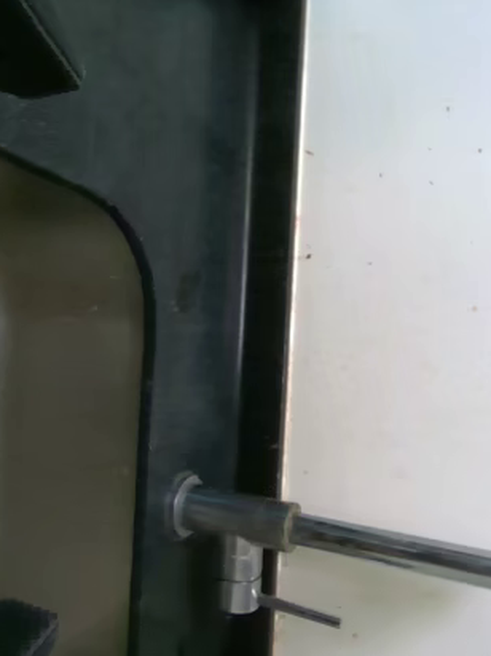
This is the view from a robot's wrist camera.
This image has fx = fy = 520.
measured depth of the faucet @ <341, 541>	0.35 m
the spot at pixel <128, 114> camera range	0.34 m
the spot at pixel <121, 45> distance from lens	0.34 m
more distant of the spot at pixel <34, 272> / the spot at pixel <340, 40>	the spot at pixel <340, 40>
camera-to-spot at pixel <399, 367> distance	0.45 m
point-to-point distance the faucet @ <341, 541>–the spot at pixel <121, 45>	0.36 m
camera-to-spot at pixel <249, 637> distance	0.46 m
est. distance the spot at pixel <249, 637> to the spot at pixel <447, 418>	0.26 m
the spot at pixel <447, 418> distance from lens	0.43 m
